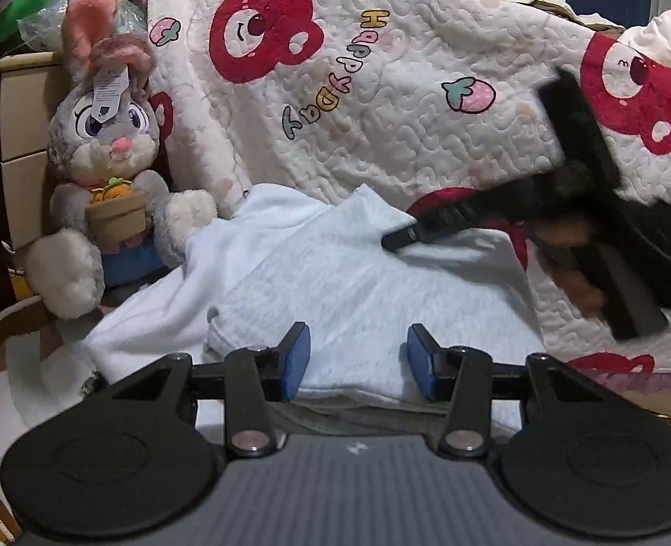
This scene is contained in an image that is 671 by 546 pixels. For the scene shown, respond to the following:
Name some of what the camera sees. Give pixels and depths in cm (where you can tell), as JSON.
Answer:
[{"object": "cream quilt", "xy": [400, 109], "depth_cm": 47.2}, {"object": "grey plush rabbit", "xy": [106, 142], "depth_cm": 42.3}, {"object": "white garment", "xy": [342, 280]}]

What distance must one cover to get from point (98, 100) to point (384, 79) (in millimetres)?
424

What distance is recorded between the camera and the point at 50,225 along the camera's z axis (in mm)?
493

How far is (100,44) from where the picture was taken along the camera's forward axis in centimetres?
37.6

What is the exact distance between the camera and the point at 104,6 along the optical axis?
0.357 metres

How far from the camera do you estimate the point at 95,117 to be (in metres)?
0.410

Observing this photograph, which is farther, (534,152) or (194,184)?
(194,184)

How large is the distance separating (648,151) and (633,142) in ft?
0.098

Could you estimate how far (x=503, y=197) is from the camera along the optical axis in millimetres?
188

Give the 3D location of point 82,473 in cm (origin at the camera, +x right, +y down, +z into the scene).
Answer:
(-4.5, 3.6, 4.6)

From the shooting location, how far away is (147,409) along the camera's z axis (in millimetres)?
67

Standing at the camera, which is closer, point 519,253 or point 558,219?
point 558,219

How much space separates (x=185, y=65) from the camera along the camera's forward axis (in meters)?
0.543

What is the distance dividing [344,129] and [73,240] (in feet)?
1.369

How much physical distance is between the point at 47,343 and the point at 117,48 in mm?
425

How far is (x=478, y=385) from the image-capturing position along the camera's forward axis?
0.080 metres

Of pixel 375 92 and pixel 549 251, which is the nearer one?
pixel 549 251

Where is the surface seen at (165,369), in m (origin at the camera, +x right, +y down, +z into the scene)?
(-0.045, 0.026, 0.086)
